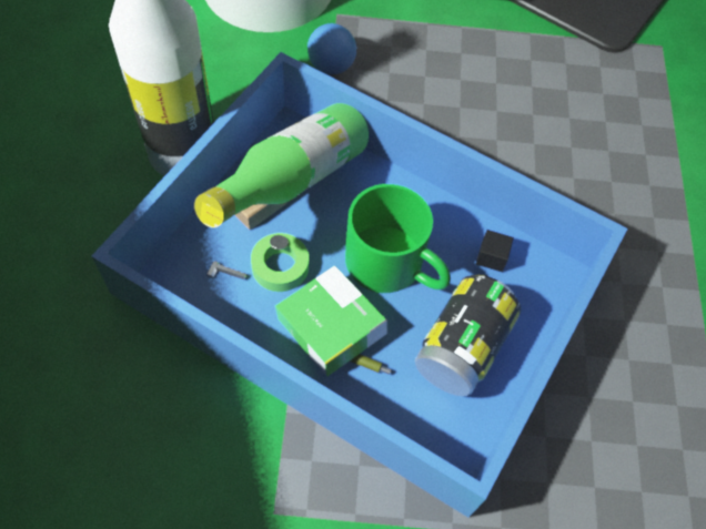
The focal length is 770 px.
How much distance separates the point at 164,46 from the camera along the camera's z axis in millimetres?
666

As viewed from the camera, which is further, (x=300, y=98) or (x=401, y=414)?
(x=300, y=98)

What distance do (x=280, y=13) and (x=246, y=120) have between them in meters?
0.179

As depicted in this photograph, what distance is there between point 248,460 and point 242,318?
138 millimetres

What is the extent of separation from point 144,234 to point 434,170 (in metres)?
0.305

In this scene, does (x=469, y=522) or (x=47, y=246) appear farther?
(x=47, y=246)

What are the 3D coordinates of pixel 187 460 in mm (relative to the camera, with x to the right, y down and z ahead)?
(-147, 175, 687)

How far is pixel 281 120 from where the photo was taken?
34.32 inches

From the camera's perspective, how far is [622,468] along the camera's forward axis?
27.67 inches

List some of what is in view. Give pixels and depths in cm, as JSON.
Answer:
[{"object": "hex key", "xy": [225, 271], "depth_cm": 76.9}, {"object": "jar", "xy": [467, 334], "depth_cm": 68.6}, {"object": "plug", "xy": [370, 364], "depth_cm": 72.6}, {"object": "ball", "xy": [332, 49], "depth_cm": 86.6}]

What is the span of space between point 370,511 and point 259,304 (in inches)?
8.83

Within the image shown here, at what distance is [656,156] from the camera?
2.880 ft

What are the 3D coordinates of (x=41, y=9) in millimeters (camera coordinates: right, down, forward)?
(-377, -309, 939)

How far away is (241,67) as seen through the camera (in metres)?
0.911

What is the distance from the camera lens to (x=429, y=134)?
30.77 inches

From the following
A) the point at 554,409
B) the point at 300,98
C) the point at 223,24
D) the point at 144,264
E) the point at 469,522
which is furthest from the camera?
the point at 223,24

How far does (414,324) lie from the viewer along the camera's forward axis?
758 millimetres

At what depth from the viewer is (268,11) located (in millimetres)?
911
